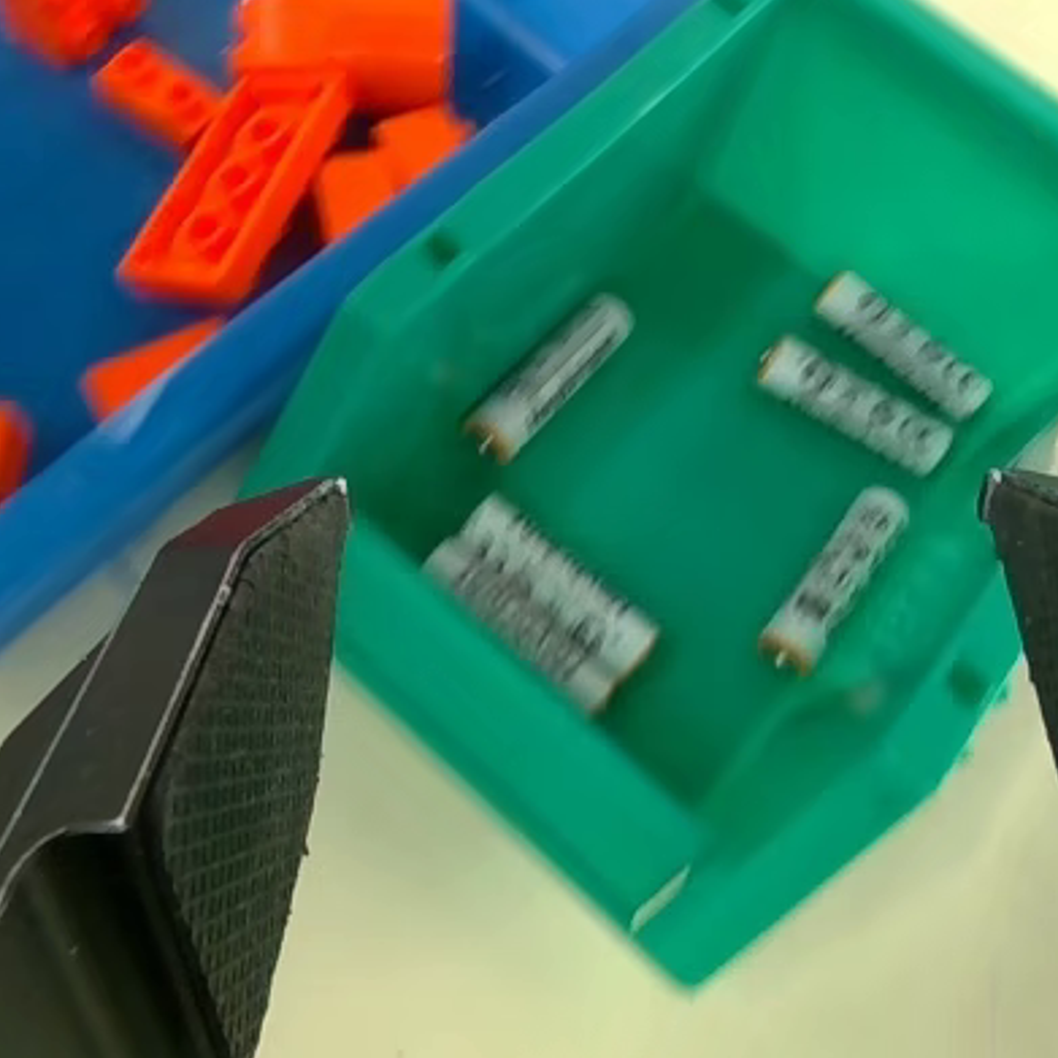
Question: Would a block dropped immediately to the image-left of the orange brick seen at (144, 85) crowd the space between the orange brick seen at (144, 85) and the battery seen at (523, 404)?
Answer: no

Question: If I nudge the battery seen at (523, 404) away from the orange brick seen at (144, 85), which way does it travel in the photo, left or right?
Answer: right

